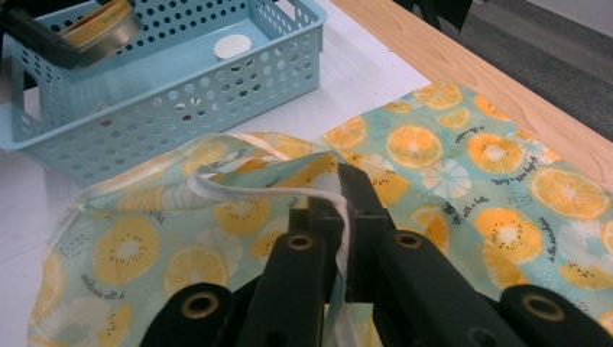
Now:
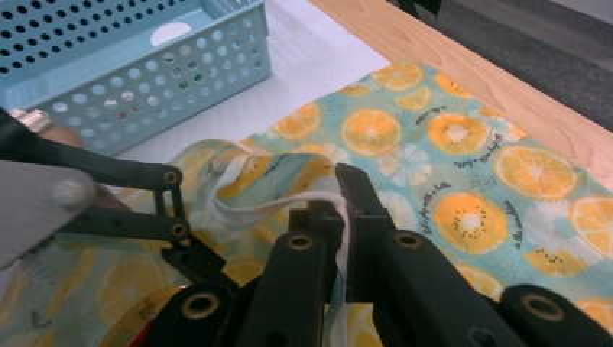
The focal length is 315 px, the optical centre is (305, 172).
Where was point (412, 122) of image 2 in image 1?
[452, 139]
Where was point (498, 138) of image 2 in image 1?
[533, 159]
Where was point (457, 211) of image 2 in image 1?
[495, 224]
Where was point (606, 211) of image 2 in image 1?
out of view
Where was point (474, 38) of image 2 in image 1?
[495, 54]
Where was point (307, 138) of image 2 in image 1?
[354, 148]
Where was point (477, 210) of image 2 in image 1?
[514, 224]
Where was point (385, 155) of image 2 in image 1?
[427, 169]
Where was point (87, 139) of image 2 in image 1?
[155, 138]
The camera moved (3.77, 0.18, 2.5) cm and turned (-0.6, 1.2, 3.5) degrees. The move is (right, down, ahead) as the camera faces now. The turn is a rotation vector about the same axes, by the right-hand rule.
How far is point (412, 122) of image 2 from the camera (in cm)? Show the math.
In image 1: (452, 139)
Lens distortion: small
Corrected for the turn = (452, 139) rotated by (0.6, -1.2, -3.5) degrees = (442, 127)
Parallax in x = 442 - 412 = 30 px
Pixels from centre = 442 - 305 = 137 px
Depth = (focal length * move right - pixels from centre * move ahead) / parallax = (315 * 3.77 - 137 * 2.5) / 30 = (1187.55 - 342.5) / 30 = 845.05 / 30 = 28.2 cm
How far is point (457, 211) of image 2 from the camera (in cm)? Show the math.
In image 1: (495, 224)
Lens distortion: small
Corrected for the turn = (495, 224) rotated by (0.6, -1.2, -3.5) degrees = (489, 209)
Parallax in x = 489 - 457 = 32 px
Pixels from centre = 489 - 305 = 184 px
Depth = (focal length * move right - pixels from centre * move ahead) / parallax = (315 * 3.77 - 184 * 2.5) / 32 = (1187.55 - 460) / 32 = 727.55 / 32 = 22.7 cm
